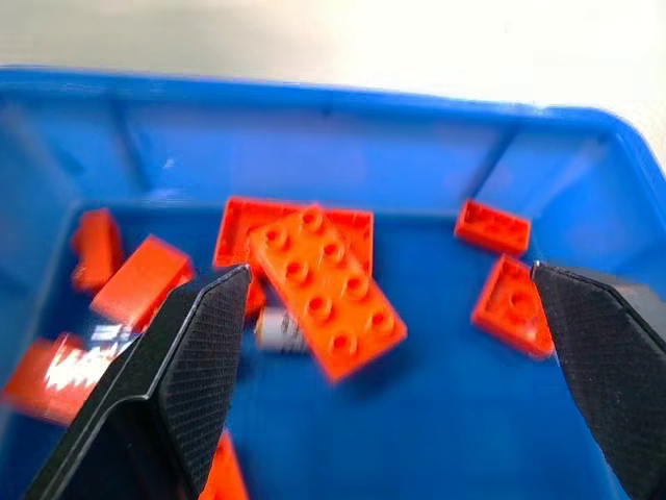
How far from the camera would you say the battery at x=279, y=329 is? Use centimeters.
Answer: It's 14.7 cm away.
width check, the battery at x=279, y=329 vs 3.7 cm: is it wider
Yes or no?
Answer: no
